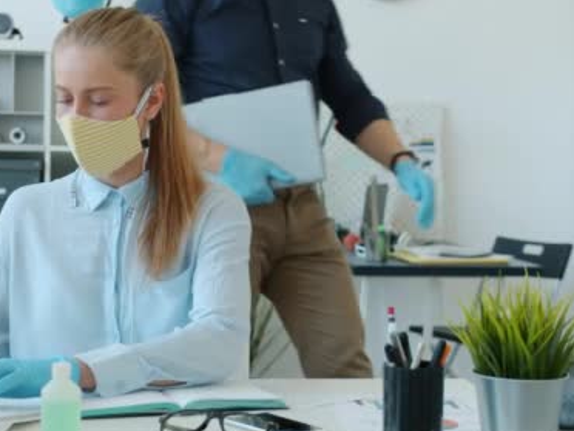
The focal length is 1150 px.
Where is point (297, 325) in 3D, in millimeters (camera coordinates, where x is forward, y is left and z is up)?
(2518, -22, -240)

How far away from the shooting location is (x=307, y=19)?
2675 mm

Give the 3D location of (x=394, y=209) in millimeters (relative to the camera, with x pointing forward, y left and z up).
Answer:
(4629, -430, 25)

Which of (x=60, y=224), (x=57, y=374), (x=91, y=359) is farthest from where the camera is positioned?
(x=60, y=224)

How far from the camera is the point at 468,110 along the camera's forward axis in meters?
4.75

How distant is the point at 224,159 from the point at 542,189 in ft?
8.50

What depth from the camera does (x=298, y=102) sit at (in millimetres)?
2528

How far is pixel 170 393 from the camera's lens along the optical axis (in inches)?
60.1

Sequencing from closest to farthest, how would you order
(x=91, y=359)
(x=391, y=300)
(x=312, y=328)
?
(x=91, y=359) → (x=312, y=328) → (x=391, y=300)

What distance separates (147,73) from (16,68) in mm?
2703

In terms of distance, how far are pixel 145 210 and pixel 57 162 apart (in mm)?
2680

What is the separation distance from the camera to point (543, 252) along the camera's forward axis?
13.6ft

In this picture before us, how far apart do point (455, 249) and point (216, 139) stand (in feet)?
5.61

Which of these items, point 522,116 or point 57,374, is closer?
point 57,374

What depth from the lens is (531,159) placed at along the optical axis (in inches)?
189

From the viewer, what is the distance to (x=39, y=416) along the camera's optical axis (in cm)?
139

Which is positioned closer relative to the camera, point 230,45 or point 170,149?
point 170,149

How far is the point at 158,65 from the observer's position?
1850 millimetres

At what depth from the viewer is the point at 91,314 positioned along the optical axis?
1.71 metres

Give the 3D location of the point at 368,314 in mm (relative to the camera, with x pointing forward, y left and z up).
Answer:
(4147, -291, -356)

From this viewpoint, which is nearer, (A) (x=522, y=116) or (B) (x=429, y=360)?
(B) (x=429, y=360)

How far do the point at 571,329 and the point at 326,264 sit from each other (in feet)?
4.29

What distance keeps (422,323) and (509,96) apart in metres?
1.11
